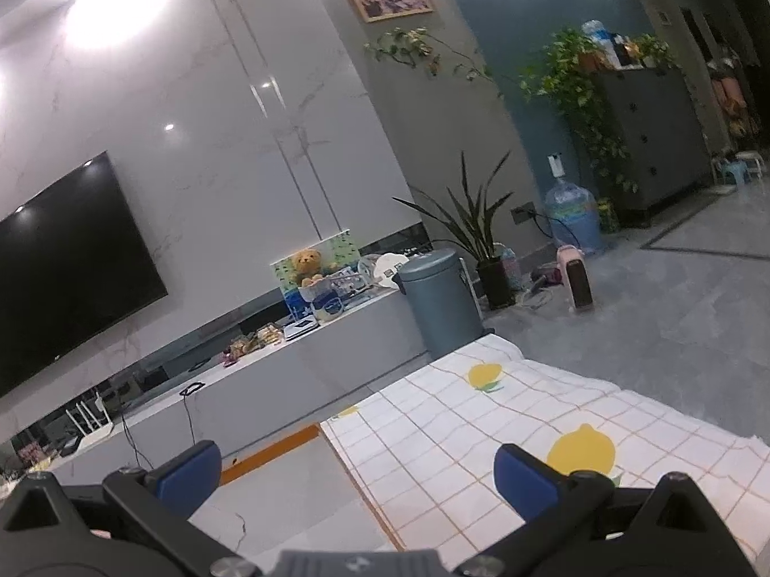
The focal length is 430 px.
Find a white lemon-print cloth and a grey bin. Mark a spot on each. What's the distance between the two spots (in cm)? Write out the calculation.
White lemon-print cloth: pixel (417, 447), depth: about 50.1 cm
Grey bin: pixel (433, 281), depth: about 149.7 cm
Offset across the image: about 40.0 cm
Depth offset = 149.7 - 50.1 = 99.6 cm
Total distance = sqrt(offset across the image^2 + depth offset^2) = sqrt(40.0^2 + 99.6^2) = 107.3 cm
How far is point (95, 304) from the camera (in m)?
1.494
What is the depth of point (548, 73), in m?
1.885
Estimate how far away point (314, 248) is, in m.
1.794
